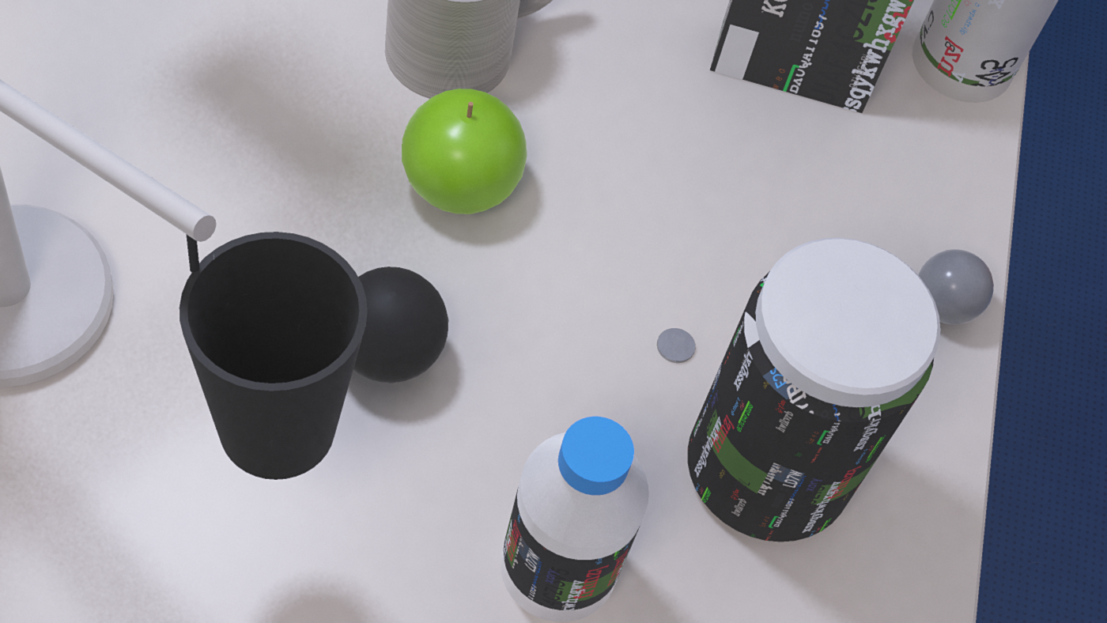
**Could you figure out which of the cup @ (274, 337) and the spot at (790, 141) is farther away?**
The spot at (790, 141).

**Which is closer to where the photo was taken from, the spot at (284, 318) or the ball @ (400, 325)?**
The spot at (284, 318).

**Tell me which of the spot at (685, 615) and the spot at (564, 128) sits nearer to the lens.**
The spot at (685, 615).

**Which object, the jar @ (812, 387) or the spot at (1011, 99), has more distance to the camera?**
The spot at (1011, 99).

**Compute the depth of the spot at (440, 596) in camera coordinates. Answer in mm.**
About 775 mm.

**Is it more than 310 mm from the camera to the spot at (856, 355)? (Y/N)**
Y.

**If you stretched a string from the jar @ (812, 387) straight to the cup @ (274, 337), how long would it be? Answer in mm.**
About 221 mm.

